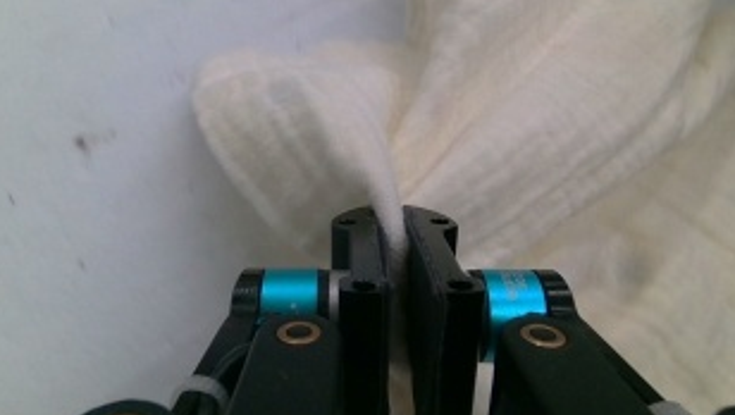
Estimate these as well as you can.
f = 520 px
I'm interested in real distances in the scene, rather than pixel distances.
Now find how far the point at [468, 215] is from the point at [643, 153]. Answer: Approximately 7.6 cm.
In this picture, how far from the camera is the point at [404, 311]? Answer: Approximately 9.6 cm.
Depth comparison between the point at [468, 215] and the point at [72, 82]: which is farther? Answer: The point at [72, 82].
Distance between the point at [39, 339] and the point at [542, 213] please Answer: Approximately 14.9 cm.
